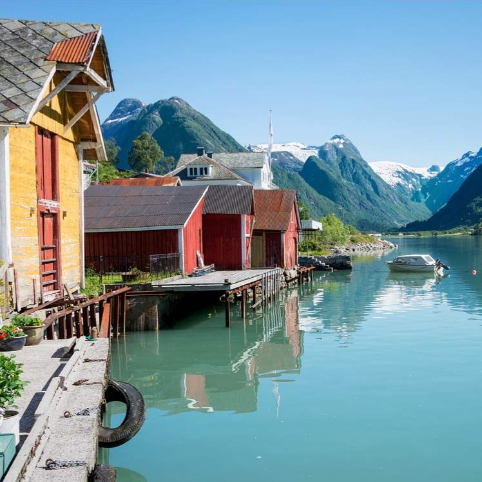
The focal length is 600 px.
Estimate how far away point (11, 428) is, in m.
6.727
